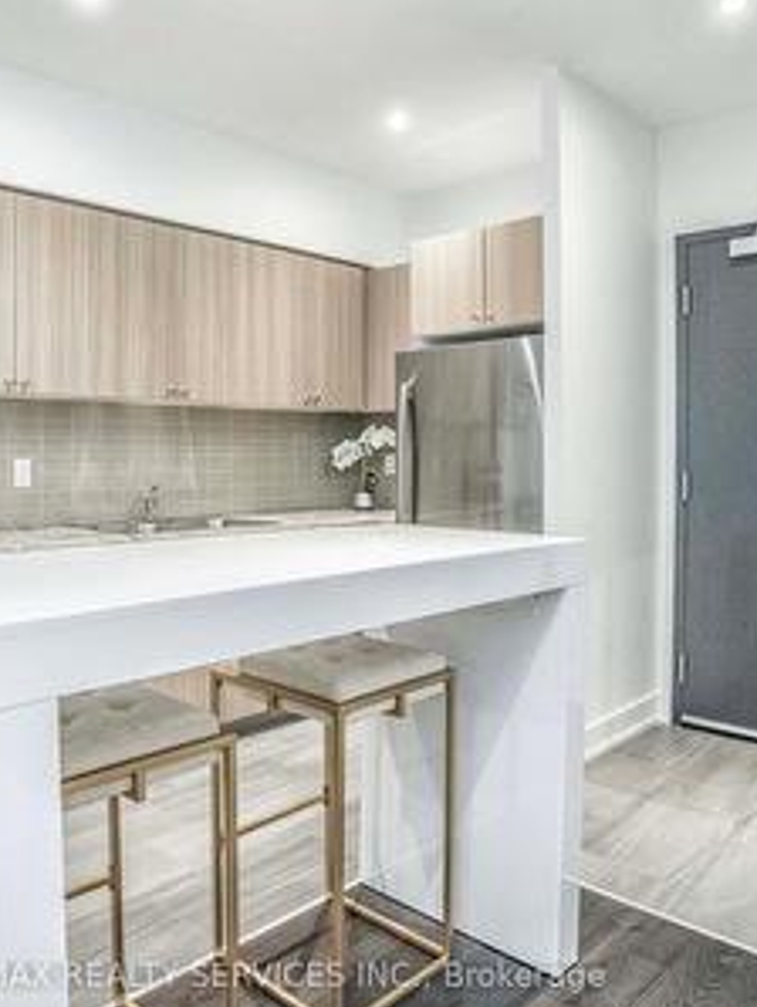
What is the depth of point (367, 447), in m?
4.53
